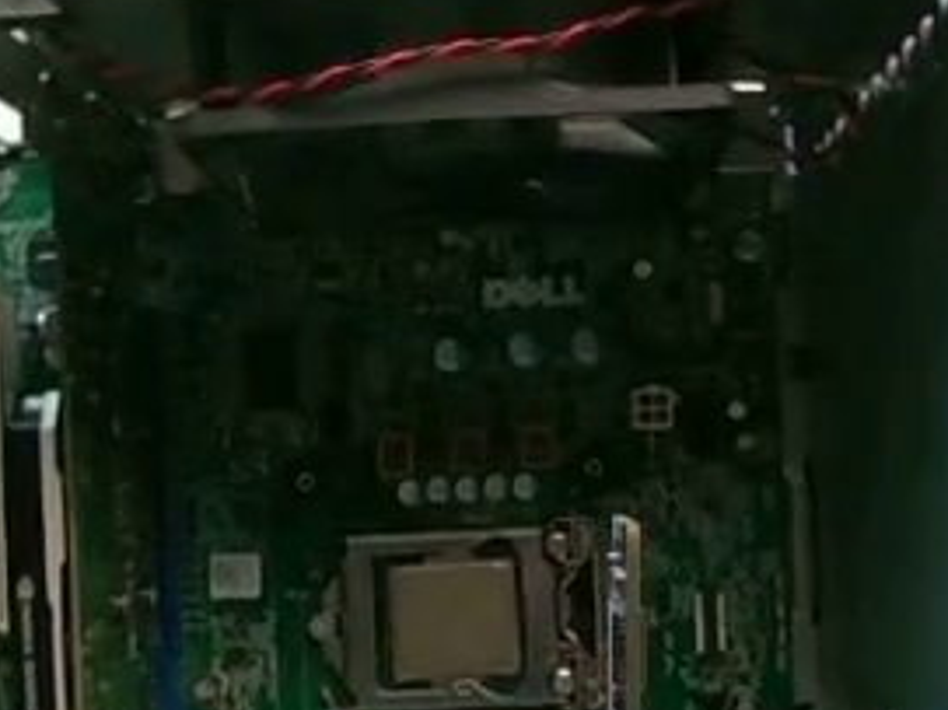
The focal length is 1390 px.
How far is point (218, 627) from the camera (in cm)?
36.0
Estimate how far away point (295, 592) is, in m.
0.360
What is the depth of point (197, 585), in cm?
36.1
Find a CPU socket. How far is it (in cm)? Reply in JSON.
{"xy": [460, 620], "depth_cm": 35.6}
